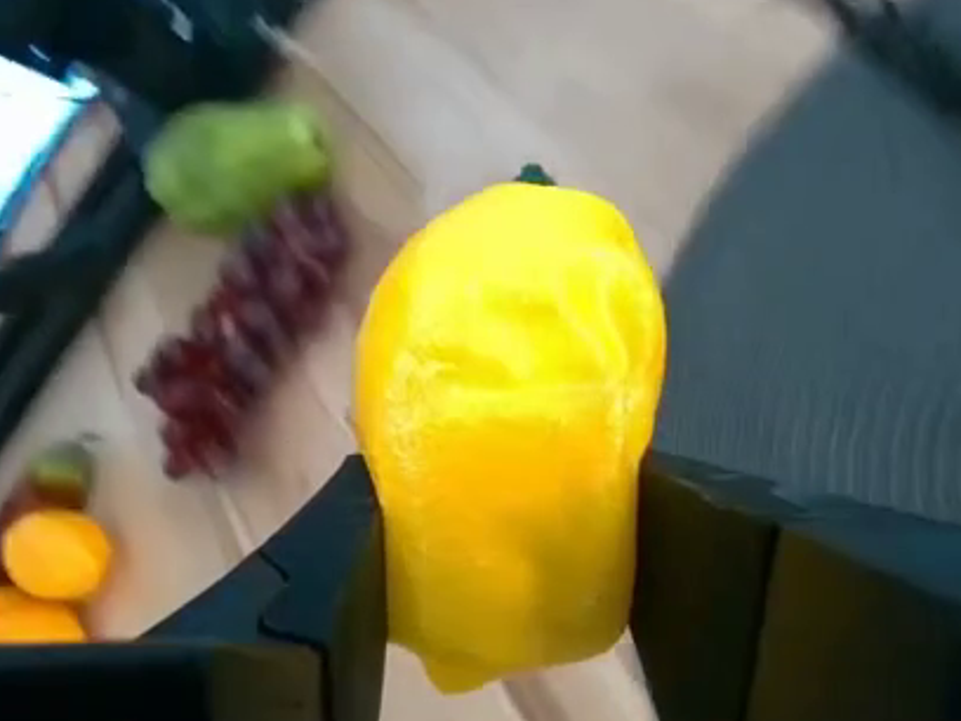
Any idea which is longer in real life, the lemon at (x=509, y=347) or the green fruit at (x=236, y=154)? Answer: the green fruit
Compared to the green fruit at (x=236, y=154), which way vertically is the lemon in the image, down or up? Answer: down
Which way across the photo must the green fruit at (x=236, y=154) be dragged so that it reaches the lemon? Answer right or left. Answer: right
